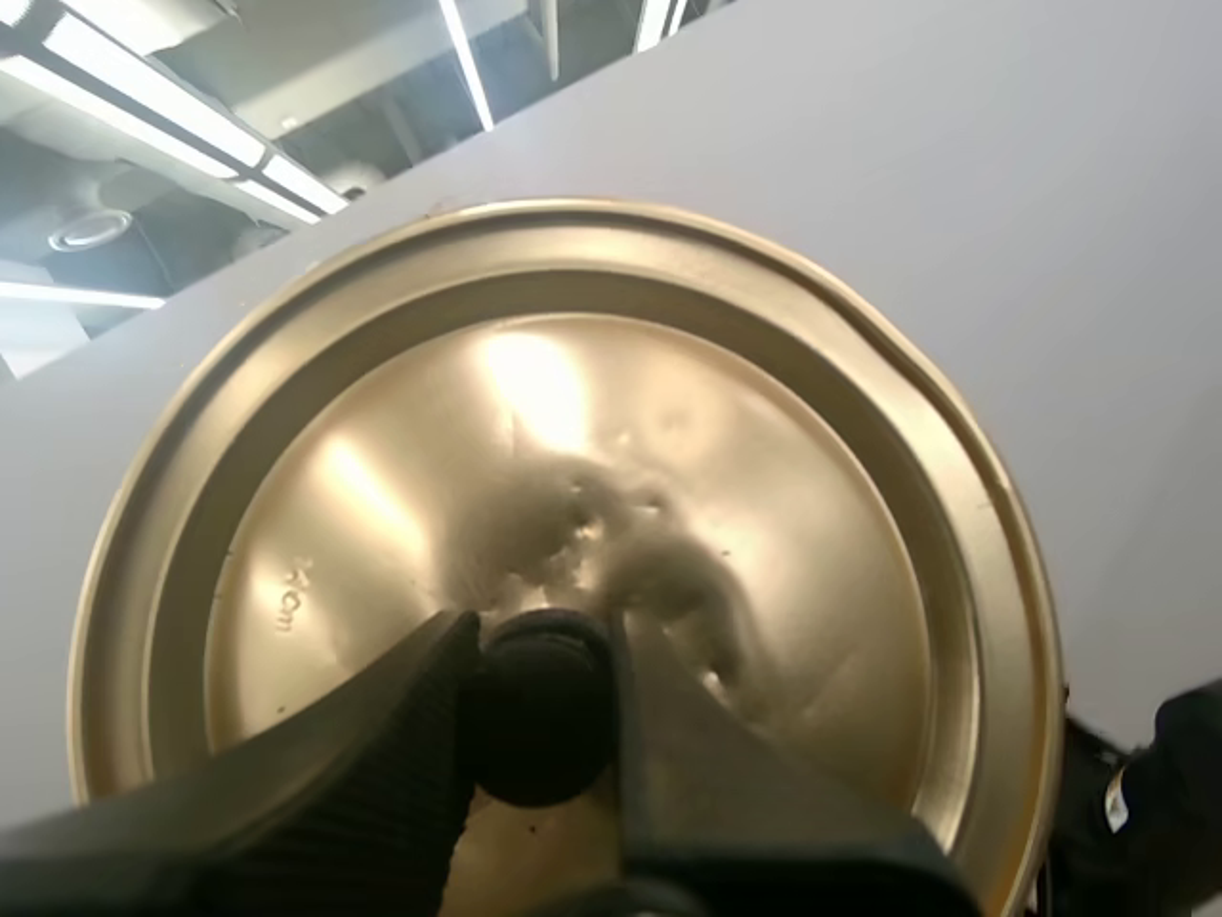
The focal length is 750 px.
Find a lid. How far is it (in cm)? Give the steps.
Location: (583, 405)
Endpoints: (130, 472), (1045, 587)
Span in pixels = √((1045 - 130)² + (587 - 472)²) = 922 px
Actual span ≈ 16.4 cm
Distance = focal length × actual span / span in pixels = 750 × 16.4 / 922 = 13.3 cm
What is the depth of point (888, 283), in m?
0.49
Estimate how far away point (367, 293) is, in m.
0.14
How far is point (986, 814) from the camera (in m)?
0.13
